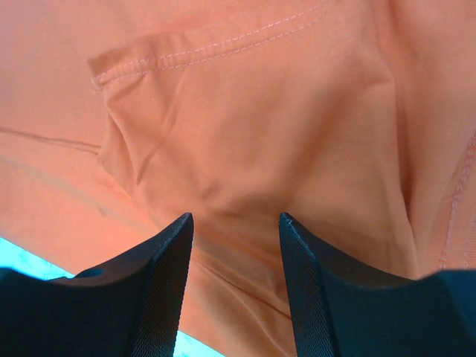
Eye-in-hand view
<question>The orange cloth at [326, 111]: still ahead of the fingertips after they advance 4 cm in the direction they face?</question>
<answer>No.</answer>
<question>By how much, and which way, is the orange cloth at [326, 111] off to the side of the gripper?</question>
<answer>To be in line with the orange cloth at [326, 111], the fingertips should slide 3.9 cm to the right.</answer>
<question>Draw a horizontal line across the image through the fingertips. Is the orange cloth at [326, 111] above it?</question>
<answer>Yes.</answer>
